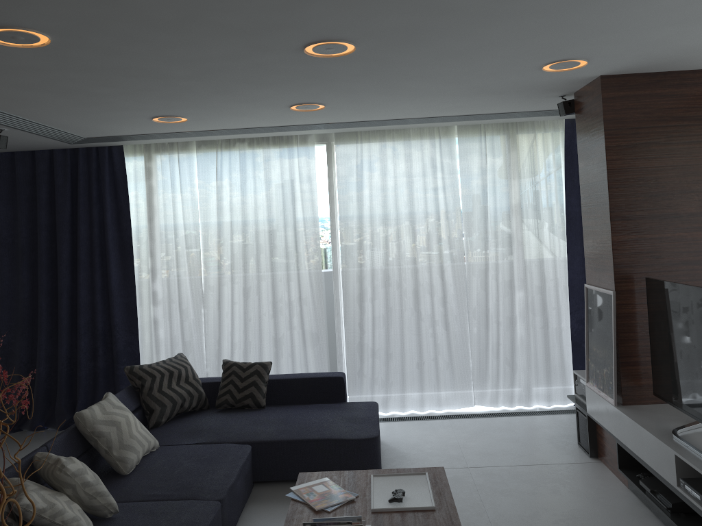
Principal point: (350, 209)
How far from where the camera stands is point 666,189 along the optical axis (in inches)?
148

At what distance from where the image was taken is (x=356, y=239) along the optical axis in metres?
5.51

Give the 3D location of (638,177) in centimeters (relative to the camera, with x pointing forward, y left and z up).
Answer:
(375, -178, 19)

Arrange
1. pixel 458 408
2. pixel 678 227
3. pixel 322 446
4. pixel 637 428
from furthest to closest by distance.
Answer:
pixel 458 408
pixel 322 446
pixel 678 227
pixel 637 428

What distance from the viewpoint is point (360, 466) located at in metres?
4.00

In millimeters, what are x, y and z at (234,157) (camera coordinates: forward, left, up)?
(5630, 1087, 482)

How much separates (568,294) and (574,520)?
2.36m

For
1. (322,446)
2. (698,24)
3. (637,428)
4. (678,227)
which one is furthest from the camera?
(322,446)

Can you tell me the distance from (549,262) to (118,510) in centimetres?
394

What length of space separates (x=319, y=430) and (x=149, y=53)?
2.69m

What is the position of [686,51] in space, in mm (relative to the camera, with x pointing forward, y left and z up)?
(3316, -1838, 866)

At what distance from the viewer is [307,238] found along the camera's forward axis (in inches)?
218

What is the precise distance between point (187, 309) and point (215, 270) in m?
0.43

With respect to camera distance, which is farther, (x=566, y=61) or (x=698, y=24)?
(x=566, y=61)

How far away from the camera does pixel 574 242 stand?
17.7 feet

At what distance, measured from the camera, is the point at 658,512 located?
3306mm

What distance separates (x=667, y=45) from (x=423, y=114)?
196cm

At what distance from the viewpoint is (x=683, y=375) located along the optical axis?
10.7 ft

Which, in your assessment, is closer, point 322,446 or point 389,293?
point 322,446

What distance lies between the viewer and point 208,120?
15.0 ft

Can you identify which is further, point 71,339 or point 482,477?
point 71,339

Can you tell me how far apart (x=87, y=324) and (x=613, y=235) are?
449 cm

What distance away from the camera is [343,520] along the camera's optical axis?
2675mm
